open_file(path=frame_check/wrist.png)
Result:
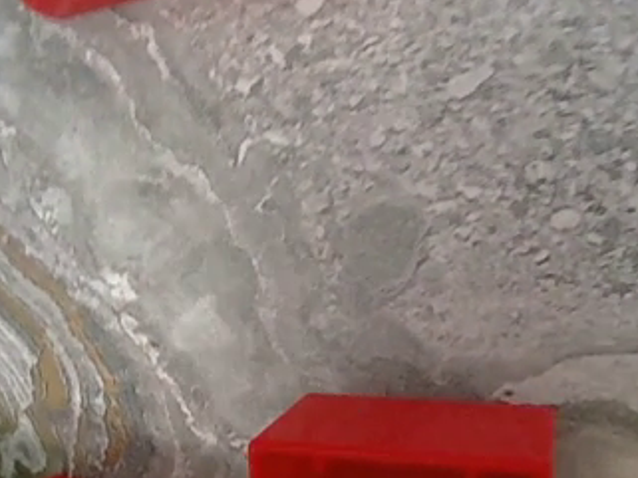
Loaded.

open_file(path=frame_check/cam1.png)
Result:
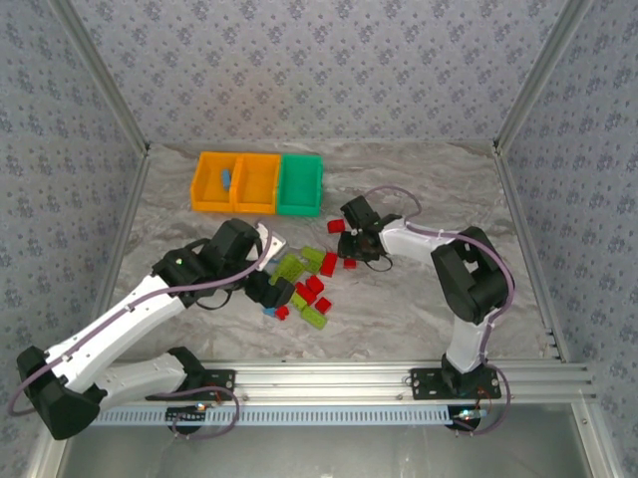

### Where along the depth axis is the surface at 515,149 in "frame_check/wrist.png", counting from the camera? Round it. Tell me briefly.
Roughly 9 centimetres from the viewpoint.

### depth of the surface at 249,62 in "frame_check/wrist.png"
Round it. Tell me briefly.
Maybe 10 centimetres.

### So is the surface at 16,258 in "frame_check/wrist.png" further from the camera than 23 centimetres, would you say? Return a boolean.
False

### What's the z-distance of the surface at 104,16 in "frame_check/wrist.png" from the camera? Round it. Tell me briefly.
That's 11 centimetres.

